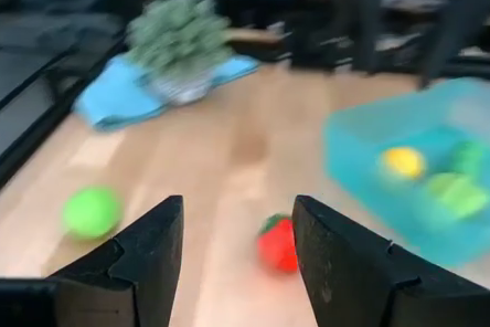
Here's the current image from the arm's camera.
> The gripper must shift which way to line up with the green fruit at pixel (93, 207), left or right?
Left
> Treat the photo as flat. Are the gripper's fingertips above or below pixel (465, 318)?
Above
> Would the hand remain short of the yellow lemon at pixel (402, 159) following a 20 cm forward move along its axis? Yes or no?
Yes
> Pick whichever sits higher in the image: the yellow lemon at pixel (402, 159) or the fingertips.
The yellow lemon at pixel (402, 159)
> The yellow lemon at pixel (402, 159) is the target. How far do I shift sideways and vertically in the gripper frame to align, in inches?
Right 8.0 in, then down 3.4 in
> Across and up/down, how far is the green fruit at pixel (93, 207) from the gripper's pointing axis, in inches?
Left 4.4 in, then down 4.2 in
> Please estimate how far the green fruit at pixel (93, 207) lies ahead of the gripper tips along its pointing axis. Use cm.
About 19.3 cm
